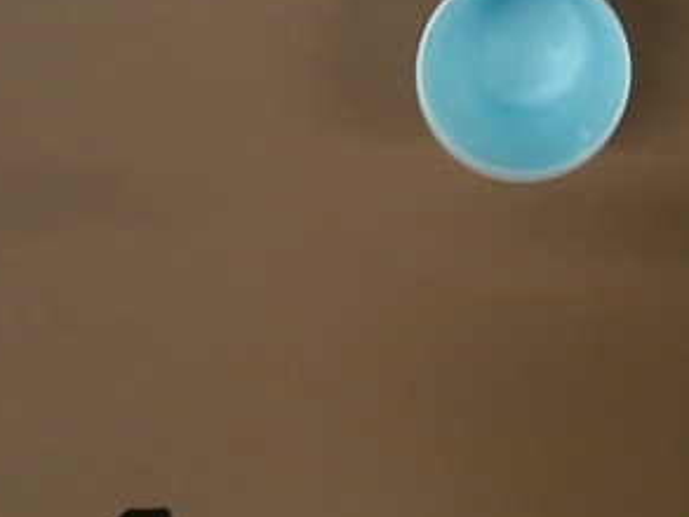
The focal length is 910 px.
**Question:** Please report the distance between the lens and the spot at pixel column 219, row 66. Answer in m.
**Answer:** About 0.421 m.

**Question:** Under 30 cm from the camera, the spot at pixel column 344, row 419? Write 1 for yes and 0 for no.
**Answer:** 0

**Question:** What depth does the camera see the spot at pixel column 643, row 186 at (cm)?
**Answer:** About 40.0 cm.

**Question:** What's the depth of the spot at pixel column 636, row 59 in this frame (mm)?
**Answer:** About 382 mm.

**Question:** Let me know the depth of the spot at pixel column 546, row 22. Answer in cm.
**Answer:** About 36.4 cm.

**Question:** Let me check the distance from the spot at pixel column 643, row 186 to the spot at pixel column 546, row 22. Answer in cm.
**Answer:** About 9.1 cm.

